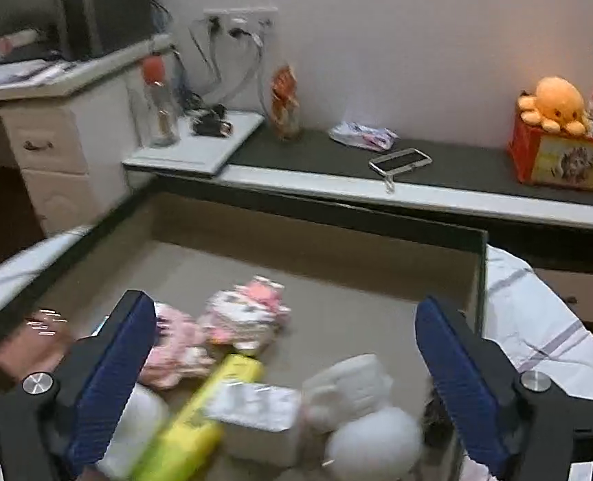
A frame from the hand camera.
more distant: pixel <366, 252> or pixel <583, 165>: pixel <583, 165>
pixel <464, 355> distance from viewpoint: 88 mm
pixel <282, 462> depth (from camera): 203 mm
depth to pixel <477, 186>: 1010 mm
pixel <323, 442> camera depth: 210 mm
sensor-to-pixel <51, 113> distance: 898 mm
